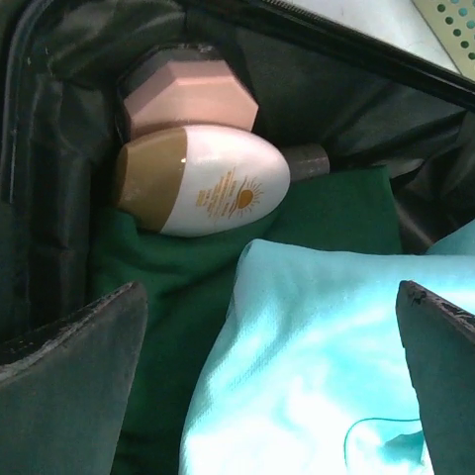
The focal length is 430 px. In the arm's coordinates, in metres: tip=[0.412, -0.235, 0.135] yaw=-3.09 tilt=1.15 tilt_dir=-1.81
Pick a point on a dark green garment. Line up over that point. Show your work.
Dark green garment: at (170, 288)
Spot straight below the gripper: (234, 293)
Offset right in the image ≈ -0.015 m
Offset up in the image ≈ 0.003 m
Image right, in the arm's axes = (cos(yaw), sin(yaw)) = (cos(-3.09), sin(-3.09)) = (-0.999, -0.052)
Image up, in the arm's axes = (-sin(yaw), cos(yaw)) = (0.052, -0.999)
Move = offset right × image right + offset up × image up = -0.015 × (-0.999, -0.052) + 0.003 × (0.052, -0.999) = (0.015, -0.002) m
Goal = tip + move = (0.412, -0.235) + (0.015, -0.002) = (0.427, -0.237) m
Distance to move = √(0.015² + (-0.002)²) = 0.015 m
Lined up before the move (within 0.02 m)? 0.015 < 0.02, so yes
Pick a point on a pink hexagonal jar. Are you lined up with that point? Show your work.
Pink hexagonal jar: at (191, 93)
Spot straight below the gripper: (234, 293)
Offset right in the image ≈ -0.019 m
Offset up in the image ≈ 0.087 m
Image right, in the arm's axes = (cos(yaw), sin(yaw)) = (cos(-3.09), sin(-3.09)) = (-0.999, -0.052)
Image up, in the arm's axes = (-sin(yaw), cos(yaw)) = (0.052, -0.999)
Move = offset right × image right + offset up × image up = -0.019 × (-0.999, -0.052) + 0.087 × (0.052, -0.999) = (0.024, -0.086) m
Goal = tip + move = (0.412, -0.235) + (0.024, -0.086) = (0.436, -0.321) m
Distance to move = √(0.024² + (-0.086)²) = 0.089 m
Lined up (within 0.02 m)? 0.089 ≥ 0.02, so no
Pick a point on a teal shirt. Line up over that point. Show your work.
Teal shirt: at (329, 326)
Spot straight below the gripper: (234, 293)
Offset right in the image ≈ 0.030 m
Offset up in the image ≈ -0.014 m
Image right, in the arm's axes = (cos(yaw), sin(yaw)) = (cos(-3.09), sin(-3.09)) = (-0.999, -0.052)
Image up, in the arm's axes = (-sin(yaw), cos(yaw)) = (0.052, -0.999)
Move = offset right × image right + offset up × image up = 0.030 × (-0.999, -0.052) + (-0.014) × (0.052, -0.999) = (-0.031, 0.012) m
Goal = tip + move = (0.412, -0.235) + (-0.031, 0.012) = (0.381, -0.223) m
Distance to move = √((-0.031)² + 0.012²) = 0.033 m
Lined up before the move (within 0.02 m)? 0.033 ≥ 0.02, so no
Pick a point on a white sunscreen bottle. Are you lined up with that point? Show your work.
White sunscreen bottle: at (205, 180)
Spot straight below the gripper: (234, 293)
Offset right in the image ≈ -0.004 m
Offset up in the image ≈ 0.053 m
Image right, in the arm's axes = (cos(yaw), sin(yaw)) = (cos(-3.09), sin(-3.09)) = (-0.999, -0.052)
Image up, in the arm's axes = (-sin(yaw), cos(yaw)) = (0.052, -0.999)
Move = offset right × image right + offset up × image up = -0.004 × (-0.999, -0.052) + 0.053 × (0.052, -0.999) = (0.007, -0.053) m
Goal = tip + move = (0.412, -0.235) + (0.007, -0.053) = (0.419, -0.288) m
Distance to move = √(0.007² + (-0.053)²) = 0.053 m
Lined up (within 0.02 m)? 0.053 ≥ 0.02, so no
